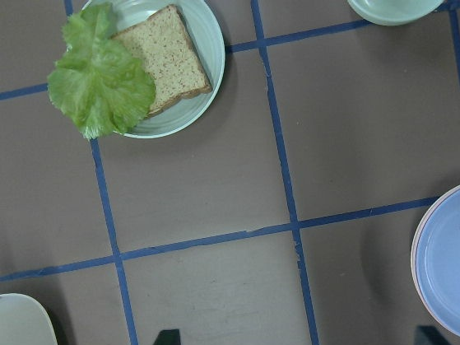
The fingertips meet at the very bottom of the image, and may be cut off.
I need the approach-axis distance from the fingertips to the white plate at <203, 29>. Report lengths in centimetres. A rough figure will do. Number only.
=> 36
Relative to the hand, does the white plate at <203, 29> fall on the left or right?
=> left
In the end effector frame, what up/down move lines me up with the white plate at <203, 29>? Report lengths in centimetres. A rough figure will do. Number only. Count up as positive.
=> +24
